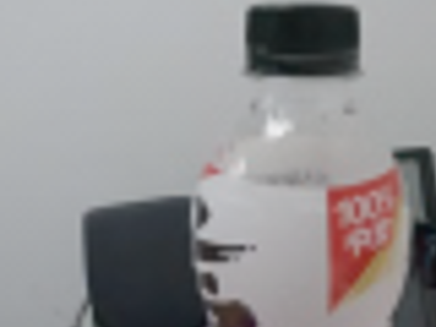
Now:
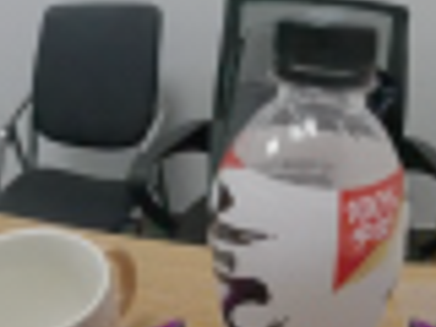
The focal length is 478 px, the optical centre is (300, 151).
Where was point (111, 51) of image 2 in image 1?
[158, 248]
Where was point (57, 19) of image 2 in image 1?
[98, 221]
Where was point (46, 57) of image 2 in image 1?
[95, 260]
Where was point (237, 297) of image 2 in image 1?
moved
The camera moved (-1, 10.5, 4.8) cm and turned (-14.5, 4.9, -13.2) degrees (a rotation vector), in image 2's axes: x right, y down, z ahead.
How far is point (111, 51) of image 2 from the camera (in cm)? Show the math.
In image 1: (158, 248)
Lens distortion: too large to triangulate
Depth ≈ 114.6 cm
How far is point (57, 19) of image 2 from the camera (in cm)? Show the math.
In image 1: (98, 221)
Lens distortion: too large to triangulate
Depth ≈ 114.0 cm
